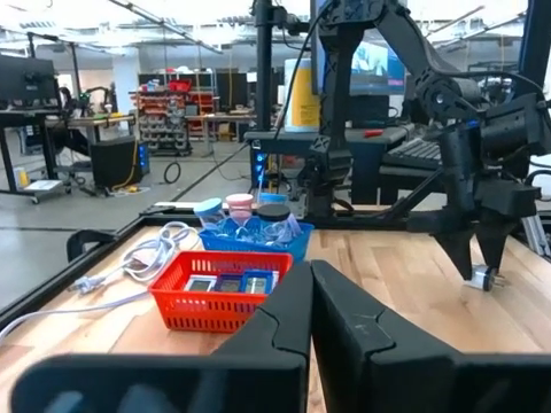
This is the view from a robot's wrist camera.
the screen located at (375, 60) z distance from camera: 1.3 meters
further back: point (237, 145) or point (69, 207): point (237, 145)
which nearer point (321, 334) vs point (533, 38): point (321, 334)
